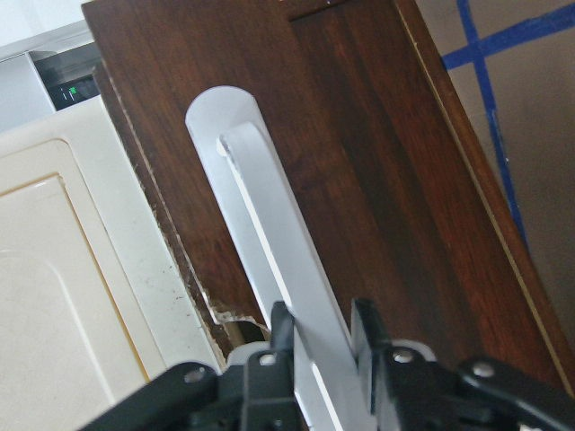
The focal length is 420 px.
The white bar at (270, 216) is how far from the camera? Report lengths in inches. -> 5.4
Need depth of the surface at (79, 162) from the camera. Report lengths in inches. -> 9.7
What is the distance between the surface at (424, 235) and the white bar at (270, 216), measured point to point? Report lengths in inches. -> 6.2
